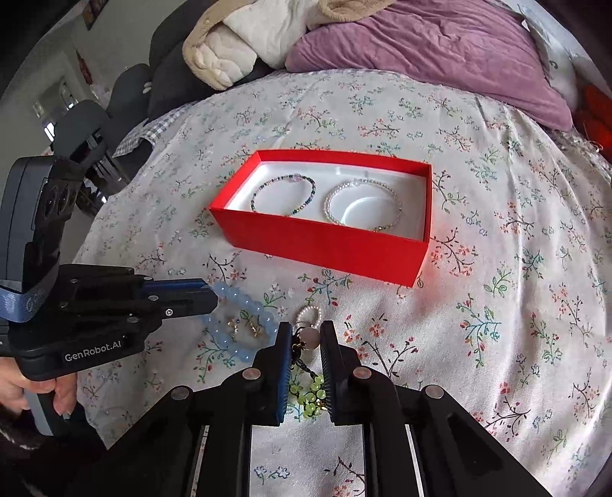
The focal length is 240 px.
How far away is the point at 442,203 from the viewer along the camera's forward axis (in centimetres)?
20.9

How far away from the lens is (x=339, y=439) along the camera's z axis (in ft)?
0.41

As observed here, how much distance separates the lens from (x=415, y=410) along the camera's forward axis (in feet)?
0.20

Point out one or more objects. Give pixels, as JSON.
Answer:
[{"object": "green bead bracelet", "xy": [310, 390]}]

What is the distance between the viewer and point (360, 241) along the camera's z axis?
0.15 m

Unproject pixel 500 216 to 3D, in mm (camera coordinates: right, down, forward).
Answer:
(208, -57, 186)

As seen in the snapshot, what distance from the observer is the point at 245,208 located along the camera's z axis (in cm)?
20.6

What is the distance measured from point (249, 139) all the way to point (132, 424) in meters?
0.42

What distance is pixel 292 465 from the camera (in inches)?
4.65

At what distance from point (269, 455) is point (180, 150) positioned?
572mm

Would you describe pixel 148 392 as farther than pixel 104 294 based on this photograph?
Yes

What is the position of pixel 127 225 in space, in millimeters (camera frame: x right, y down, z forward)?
(-315, -77, 323)

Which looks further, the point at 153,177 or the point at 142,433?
the point at 153,177

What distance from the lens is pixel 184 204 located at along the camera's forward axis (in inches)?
11.45

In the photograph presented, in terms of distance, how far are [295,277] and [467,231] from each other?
171 millimetres

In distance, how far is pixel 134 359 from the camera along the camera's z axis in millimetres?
180

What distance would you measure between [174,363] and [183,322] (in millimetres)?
42

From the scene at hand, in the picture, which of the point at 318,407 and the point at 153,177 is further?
the point at 153,177
